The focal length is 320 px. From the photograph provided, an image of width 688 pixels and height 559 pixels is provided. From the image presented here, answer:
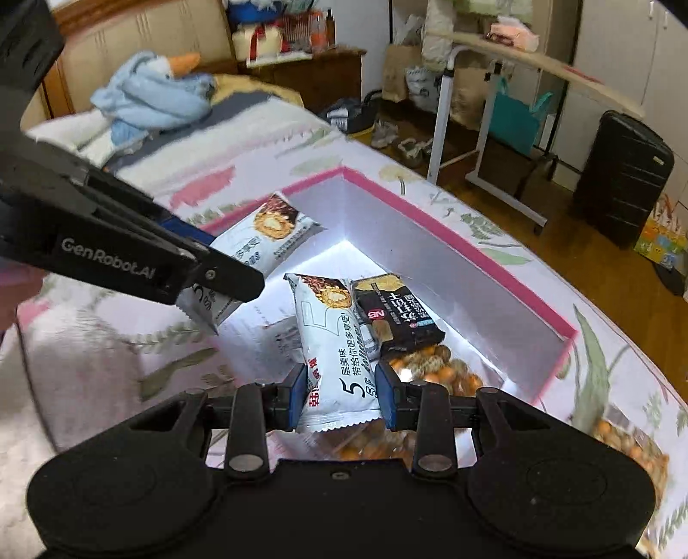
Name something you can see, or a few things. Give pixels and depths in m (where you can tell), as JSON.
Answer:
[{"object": "black snack packet", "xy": [397, 316], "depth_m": 0.285}, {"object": "black suitcase", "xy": [622, 172]}, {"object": "blue plush toy", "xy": [147, 99], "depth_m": 0.625}, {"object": "rolling side table", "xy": [485, 108]}]

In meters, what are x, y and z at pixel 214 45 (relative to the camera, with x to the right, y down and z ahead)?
(-0.464, -0.937, 0.846)

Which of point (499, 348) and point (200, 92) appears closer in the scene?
point (499, 348)

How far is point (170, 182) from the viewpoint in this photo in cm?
55.2

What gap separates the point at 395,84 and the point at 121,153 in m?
1.386

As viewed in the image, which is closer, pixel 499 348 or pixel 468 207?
pixel 499 348

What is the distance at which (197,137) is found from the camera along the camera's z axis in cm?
67.3

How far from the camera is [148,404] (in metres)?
0.280

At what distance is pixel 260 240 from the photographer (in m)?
0.176

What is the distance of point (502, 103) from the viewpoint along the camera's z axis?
1011mm

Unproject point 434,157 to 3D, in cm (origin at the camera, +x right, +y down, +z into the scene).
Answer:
(29.7, -44.3, 91.3)

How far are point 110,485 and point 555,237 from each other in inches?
53.93

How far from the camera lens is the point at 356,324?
0.166 meters

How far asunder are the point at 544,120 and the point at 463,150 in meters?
0.423

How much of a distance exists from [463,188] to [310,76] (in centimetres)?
75.1

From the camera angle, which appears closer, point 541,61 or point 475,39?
point 541,61

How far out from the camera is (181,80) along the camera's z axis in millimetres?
689

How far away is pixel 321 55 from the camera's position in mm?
920
